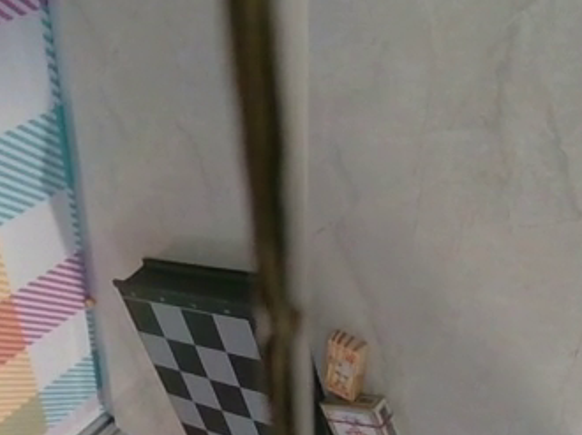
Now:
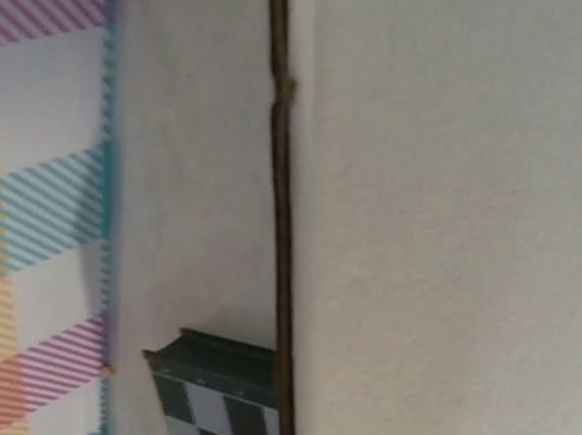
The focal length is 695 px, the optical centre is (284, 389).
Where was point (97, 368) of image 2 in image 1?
[81, 301]
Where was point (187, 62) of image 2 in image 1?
[112, 37]
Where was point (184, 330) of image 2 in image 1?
[146, 259]
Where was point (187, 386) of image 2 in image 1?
[153, 305]
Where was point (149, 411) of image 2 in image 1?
[129, 333]
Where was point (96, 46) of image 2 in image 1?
[37, 27]
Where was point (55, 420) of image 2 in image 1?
[52, 349]
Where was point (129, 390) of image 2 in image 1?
[111, 316]
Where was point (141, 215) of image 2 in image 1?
[96, 166]
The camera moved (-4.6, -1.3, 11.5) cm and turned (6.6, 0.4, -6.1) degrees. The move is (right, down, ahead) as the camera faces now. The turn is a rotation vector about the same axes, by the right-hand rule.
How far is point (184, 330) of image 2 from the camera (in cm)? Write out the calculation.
Same point in image 1: (146, 259)
Lens distortion: small
With the camera's turn undone = (146, 259) rotated by (-6.6, -0.4, 6.1) degrees = (153, 326)
Shift in x = 153 - 184 = -31 px
Pixels from centre = 153 - 284 = -131 px
Depth = (focal length × move right - pixels from centre × move ahead) / shift = (695 × (-4.6) - (-131) × 11.5) / (-31) = (-3197 - (-1506.5)) / (-31) = -1690.5 / (-31) = 54.5 cm
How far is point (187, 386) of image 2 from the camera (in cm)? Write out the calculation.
Same point in image 1: (153, 305)
Lens distortion: small
With the camera's turn undone = (153, 305) rotated by (-6.6, -0.4, 6.1) degrees = (154, 372)
Shift in x = 154 - 187 = -33 px
Pixels from centre = 154 - 284 = -130 px
Depth = (focal length × move right - pixels from centre × move ahead) / shift = (695 × (-4.6) - (-130) × 11.5) / (-33) = (-3197 - (-1495)) / (-33) = -1702 / (-33) = 51.6 cm
